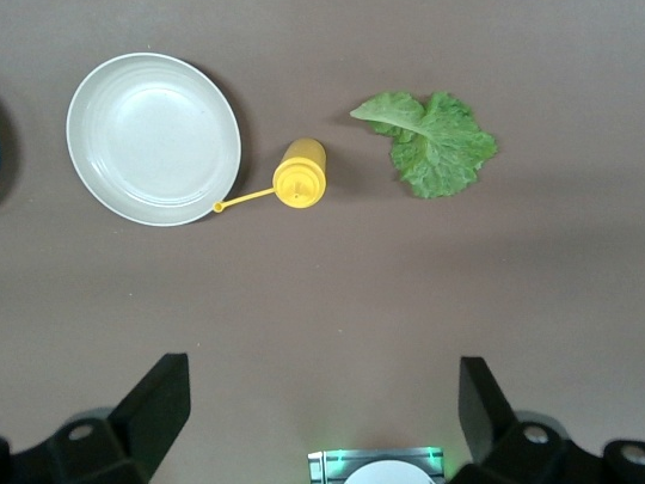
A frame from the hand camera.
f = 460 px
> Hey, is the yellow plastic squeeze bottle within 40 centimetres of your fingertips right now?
Yes
